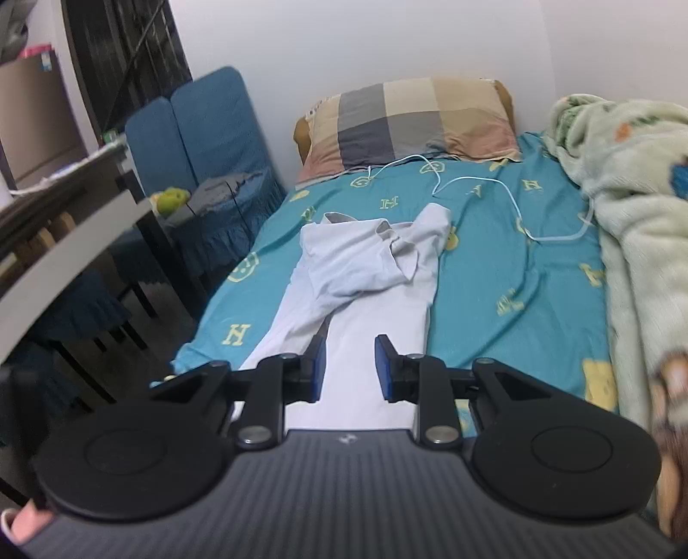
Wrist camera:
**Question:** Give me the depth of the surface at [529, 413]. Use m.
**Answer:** 0.058 meters.

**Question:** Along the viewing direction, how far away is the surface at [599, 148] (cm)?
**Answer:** 39.2 centimeters.

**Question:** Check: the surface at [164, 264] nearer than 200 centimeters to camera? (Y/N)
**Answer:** Y.

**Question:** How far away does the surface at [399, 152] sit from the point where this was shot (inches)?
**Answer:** 36.6 inches.

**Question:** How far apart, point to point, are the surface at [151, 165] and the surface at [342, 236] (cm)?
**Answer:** 131.8 centimeters.

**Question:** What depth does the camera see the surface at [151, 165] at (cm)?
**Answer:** 129.8 centimeters.

